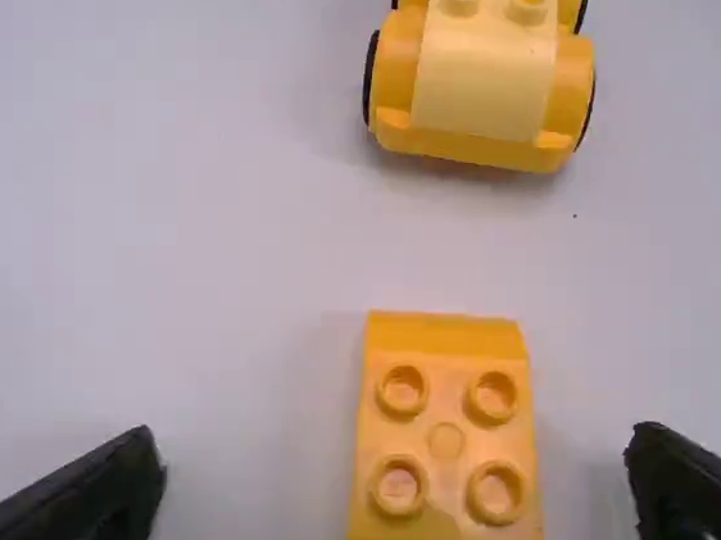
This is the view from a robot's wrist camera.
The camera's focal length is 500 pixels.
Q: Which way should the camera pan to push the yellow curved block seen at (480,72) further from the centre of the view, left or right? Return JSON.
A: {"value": "left"}
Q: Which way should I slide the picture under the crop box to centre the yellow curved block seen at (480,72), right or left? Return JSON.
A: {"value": "left"}
